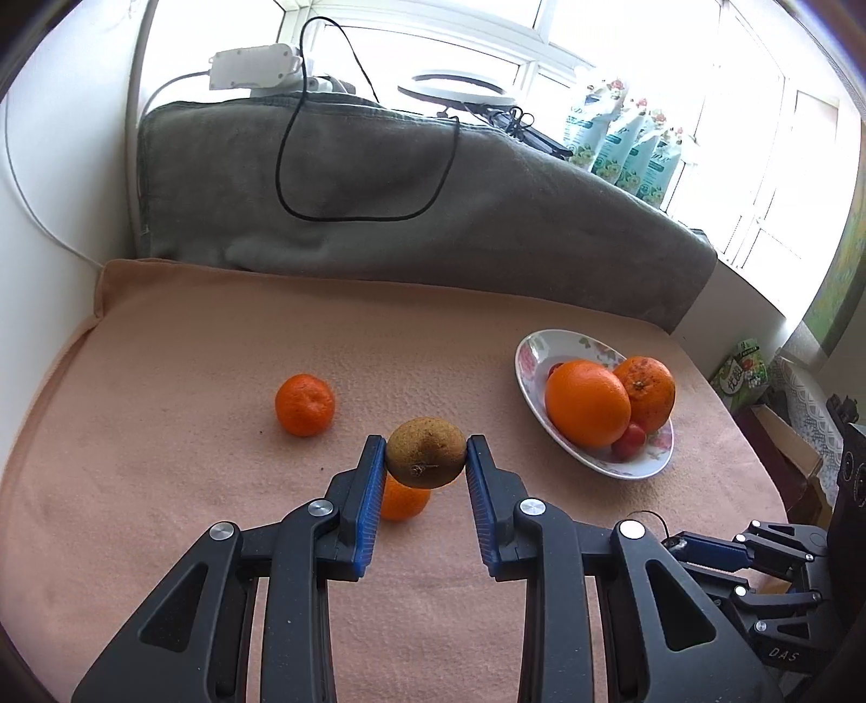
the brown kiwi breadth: 28 millimeters
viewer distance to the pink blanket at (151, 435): 170 millimeters
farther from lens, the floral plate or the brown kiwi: the floral plate
